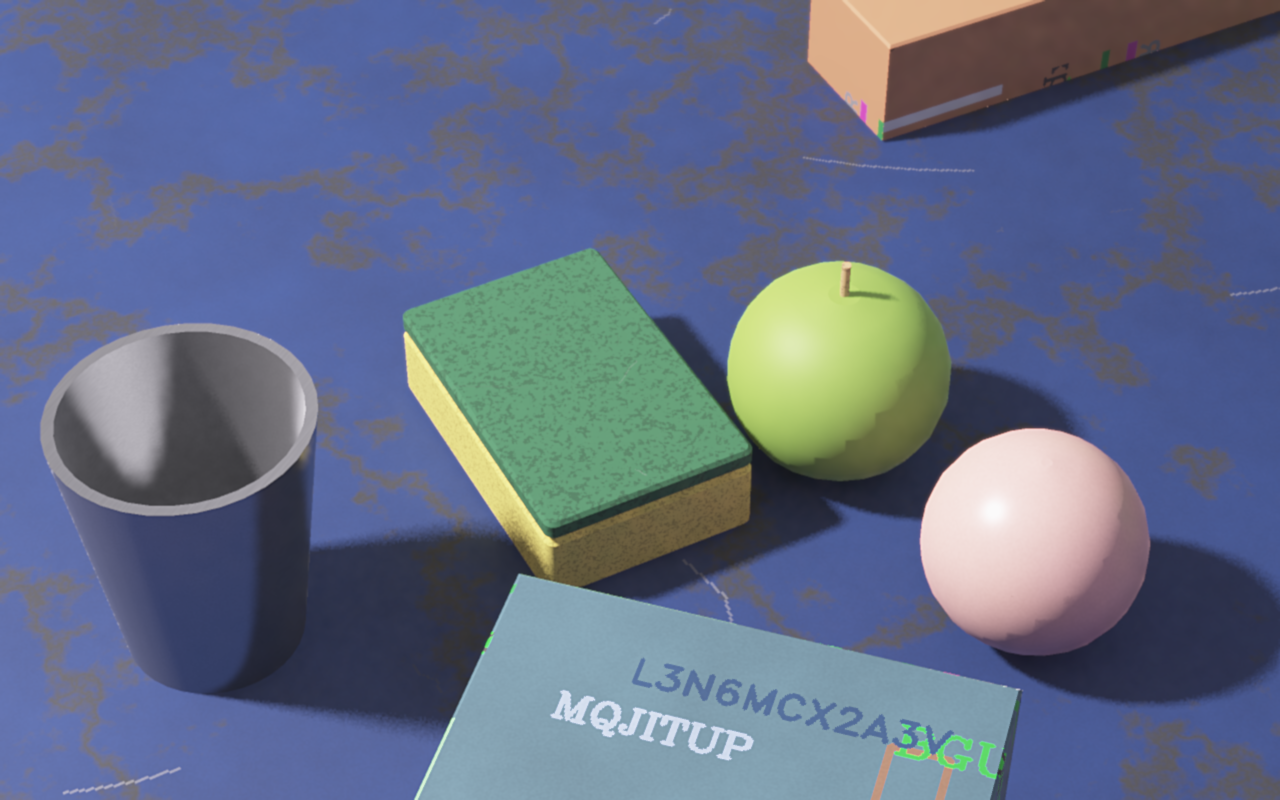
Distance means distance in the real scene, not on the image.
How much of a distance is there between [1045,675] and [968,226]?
0.18m

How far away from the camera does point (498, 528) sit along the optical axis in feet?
2.25

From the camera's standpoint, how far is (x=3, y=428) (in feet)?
2.34

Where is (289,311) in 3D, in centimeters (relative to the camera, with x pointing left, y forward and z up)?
(10.2, 74.8, 2.6)

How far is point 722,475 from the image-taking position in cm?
66.8

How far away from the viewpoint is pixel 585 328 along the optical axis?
70.0cm

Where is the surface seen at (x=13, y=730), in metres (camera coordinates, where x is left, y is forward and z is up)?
(0.156, 0.636, -0.082)

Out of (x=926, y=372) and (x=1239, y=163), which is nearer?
(x=926, y=372)

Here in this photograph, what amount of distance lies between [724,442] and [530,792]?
16.7 centimetres

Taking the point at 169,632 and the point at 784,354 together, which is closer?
the point at 169,632

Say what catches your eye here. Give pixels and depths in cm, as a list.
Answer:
- sponge (577, 419): 67.4 cm
- ball (1035, 542): 61.4 cm

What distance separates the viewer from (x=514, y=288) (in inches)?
28.01

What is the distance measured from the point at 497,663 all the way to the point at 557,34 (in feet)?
1.14

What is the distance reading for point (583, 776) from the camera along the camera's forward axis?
1.722 ft

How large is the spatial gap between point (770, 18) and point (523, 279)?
183mm

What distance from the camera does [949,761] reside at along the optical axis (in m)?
0.53

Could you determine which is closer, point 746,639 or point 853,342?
point 746,639

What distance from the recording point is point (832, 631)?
0.66m
